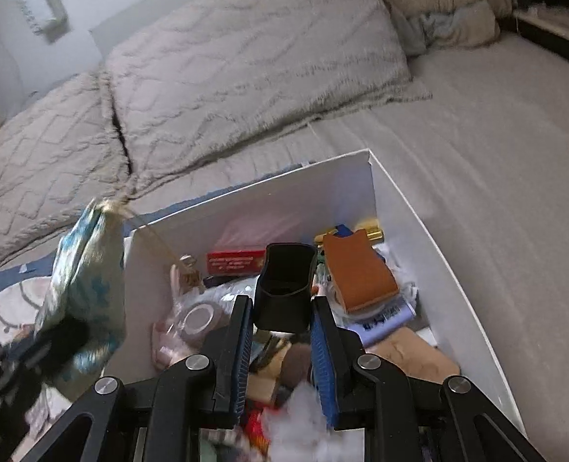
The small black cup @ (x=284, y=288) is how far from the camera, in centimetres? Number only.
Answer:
11.7
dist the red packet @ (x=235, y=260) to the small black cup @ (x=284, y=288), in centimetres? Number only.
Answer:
16.9
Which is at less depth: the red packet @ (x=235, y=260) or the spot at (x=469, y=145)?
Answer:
red packet @ (x=235, y=260)
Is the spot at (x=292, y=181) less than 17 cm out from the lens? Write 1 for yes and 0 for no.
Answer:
0
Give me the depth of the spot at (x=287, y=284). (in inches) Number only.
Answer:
4.6
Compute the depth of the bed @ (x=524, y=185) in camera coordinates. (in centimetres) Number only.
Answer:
31.2
